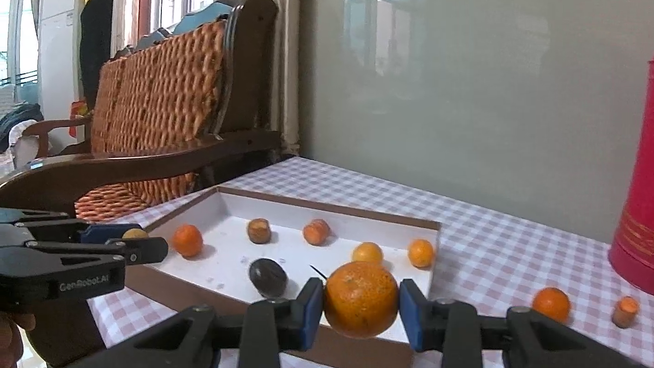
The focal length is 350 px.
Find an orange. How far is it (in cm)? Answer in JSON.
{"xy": [360, 292], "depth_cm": 12.7}
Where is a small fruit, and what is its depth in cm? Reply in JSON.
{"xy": [186, 240], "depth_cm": 37.2}
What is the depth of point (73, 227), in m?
0.200
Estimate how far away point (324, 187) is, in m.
0.633
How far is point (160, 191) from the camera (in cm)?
85.2
